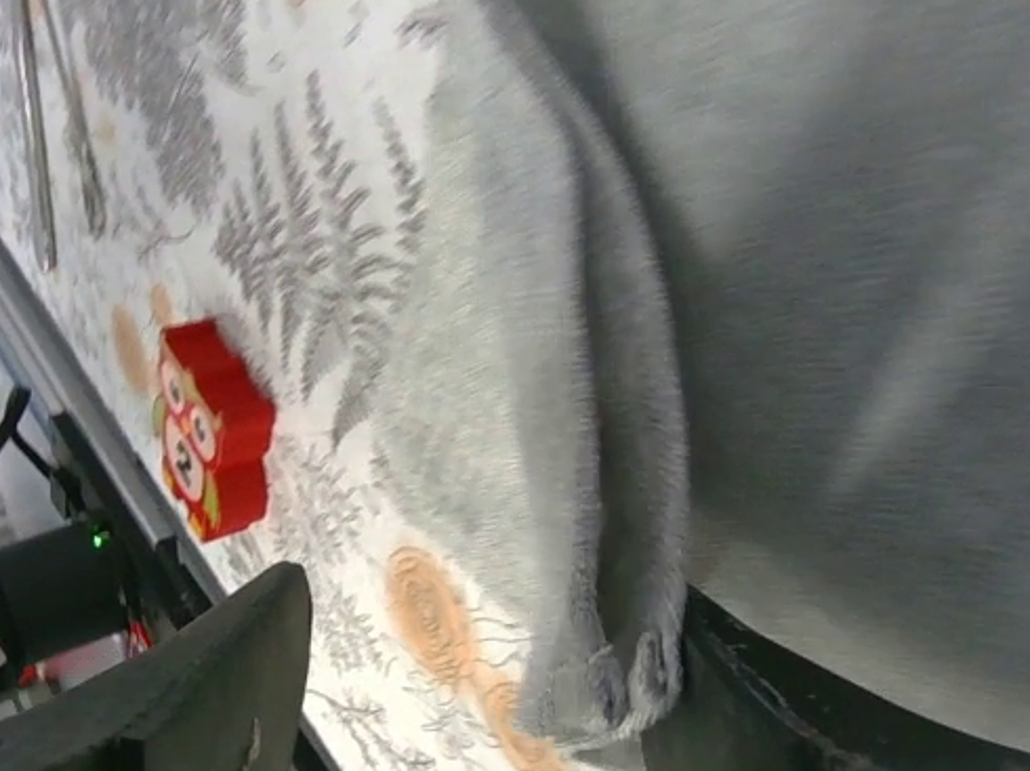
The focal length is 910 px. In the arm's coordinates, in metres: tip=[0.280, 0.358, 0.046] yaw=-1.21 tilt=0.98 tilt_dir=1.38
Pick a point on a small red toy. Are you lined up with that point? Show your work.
Small red toy: pixel (211, 408)
Spot straight below the gripper: (530, 551)
Error right in the picture ≈ -0.158 m
Error up in the picture ≈ -0.022 m (measured parallel to the ground, though from here the point appears above the landing spot)
Picture right, in the arm's axes = (cos(yaw), sin(yaw)) = (cos(-1.21), sin(-1.21)) = (0.353, -0.936)
Picture up, in the arm's axes = (-sin(yaw), cos(yaw)) = (0.936, 0.353)
Move = error right × picture right + error up × picture up = -0.158 × (0.353, -0.936) + (-0.022) × (0.936, 0.353) = (-0.076, 0.140) m
New position = tip + move = (0.280, 0.358) + (-0.076, 0.140) = (0.204, 0.498) m
Distance to move = √((-0.076)² + 0.140²) = 0.159 m
Lined up (within 0.02 m)? 0.159 ≥ 0.02, so no
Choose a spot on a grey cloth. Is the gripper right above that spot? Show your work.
Grey cloth: pixel (991, 160)
Spot straight below the gripper: (530, 551)
Error right in the picture ≈ 0.051 m
Error up in the picture ≈ 0.067 m
Picture right, in the arm's axes = (cos(yaw), sin(yaw)) = (cos(-1.21), sin(-1.21)) = (0.353, -0.936)
Picture up, in the arm's axes = (-sin(yaw), cos(yaw)) = (0.936, 0.353)
Move = error right × picture right + error up × picture up = 0.051 × (0.353, -0.936) + 0.067 × (0.936, 0.353) = (0.081, -0.024) m
New position = tip + move = (0.280, 0.358) + (0.081, -0.024) = (0.361, 0.334) m
Distance to move = √(0.081² + (-0.024)²) = 0.084 m
Lined up (within 0.02 m)? 0.084 ≥ 0.02, so no
